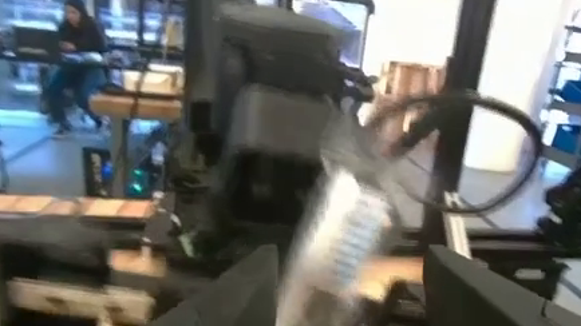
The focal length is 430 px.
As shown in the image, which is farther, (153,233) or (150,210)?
(150,210)

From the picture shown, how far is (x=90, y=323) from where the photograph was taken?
0.177 metres

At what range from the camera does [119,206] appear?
2.422 ft

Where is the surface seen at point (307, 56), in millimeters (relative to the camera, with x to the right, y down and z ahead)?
(8, -50, 207)

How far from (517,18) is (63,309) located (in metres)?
4.340

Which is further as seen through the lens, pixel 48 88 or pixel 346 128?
pixel 48 88

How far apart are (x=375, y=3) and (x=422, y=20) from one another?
0.457 metres

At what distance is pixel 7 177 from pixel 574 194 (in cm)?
341.3

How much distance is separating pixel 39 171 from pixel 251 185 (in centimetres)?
354.2

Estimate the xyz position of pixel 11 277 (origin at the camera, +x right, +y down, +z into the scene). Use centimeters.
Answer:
(-9.9, 4.1, 15.7)

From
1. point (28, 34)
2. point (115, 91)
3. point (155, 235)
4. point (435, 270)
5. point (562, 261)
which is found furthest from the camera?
point (28, 34)

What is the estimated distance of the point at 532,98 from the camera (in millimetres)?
3875

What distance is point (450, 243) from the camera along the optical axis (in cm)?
59.7

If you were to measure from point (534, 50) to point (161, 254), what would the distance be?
413.1 centimetres

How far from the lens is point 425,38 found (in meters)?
3.991

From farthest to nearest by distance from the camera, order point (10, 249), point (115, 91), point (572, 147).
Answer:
point (572, 147), point (115, 91), point (10, 249)

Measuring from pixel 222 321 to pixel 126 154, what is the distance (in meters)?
1.958

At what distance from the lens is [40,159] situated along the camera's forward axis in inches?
136.87

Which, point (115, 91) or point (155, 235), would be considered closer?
point (155, 235)

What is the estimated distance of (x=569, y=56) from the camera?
393.2 centimetres

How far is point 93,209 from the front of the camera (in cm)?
71.5

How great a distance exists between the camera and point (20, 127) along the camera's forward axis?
379.2 centimetres

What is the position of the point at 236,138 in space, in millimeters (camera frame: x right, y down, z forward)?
(-19, -9, 160)
